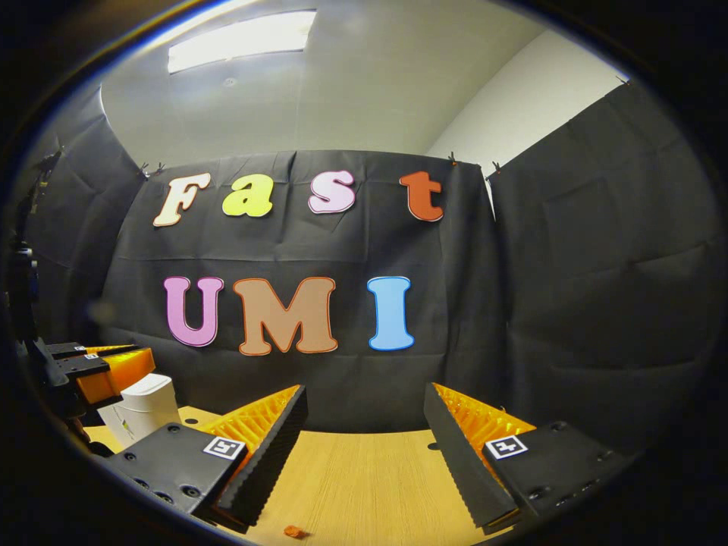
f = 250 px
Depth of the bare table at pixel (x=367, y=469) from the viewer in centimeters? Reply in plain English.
I'd estimate 46 cm.
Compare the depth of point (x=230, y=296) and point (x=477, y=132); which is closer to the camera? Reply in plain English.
The closer one is point (x=230, y=296).
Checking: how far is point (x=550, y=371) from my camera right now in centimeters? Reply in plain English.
Maybe 61 cm.
